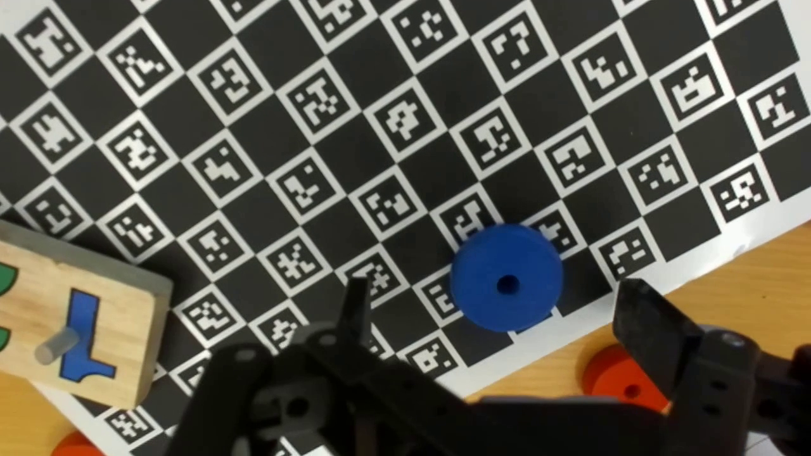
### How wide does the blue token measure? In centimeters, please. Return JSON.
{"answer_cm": 3.8}

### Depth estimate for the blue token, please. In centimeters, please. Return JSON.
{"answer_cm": 15.2}

